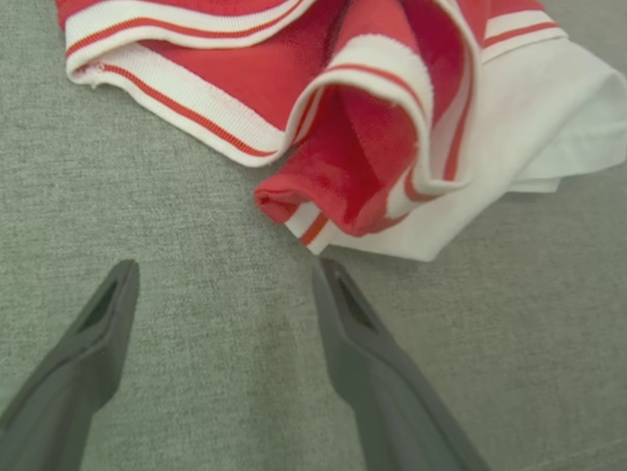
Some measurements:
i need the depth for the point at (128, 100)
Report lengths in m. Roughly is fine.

Around 0.15 metres.

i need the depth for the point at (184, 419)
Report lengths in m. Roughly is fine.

Around 0.11 metres.

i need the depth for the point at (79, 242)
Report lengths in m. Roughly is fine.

Around 0.12 metres.

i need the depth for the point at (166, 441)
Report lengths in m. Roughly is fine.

Around 0.11 metres.

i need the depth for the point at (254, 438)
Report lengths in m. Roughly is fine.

Around 0.12 metres.

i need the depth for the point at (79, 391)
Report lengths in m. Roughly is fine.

Around 0.07 metres.

